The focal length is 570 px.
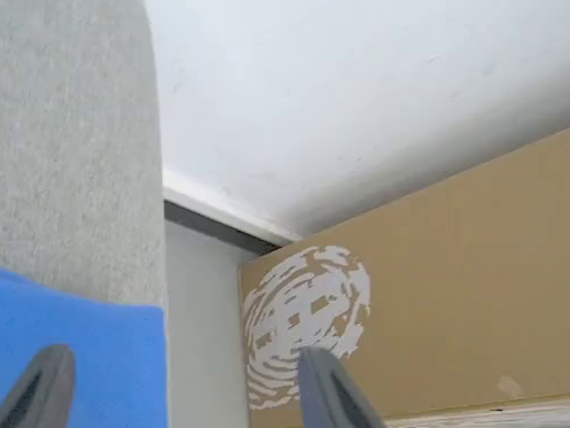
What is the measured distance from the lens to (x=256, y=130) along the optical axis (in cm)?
60.3

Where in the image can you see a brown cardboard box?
(545, 279)

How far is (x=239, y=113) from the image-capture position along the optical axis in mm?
577

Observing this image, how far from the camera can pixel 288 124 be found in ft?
1.965

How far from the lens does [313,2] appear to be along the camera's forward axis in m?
0.466

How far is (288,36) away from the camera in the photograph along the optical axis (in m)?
0.495

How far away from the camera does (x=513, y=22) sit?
0.499m

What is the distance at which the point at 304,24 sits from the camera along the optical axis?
1.593ft

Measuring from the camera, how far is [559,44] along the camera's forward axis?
1.719 feet
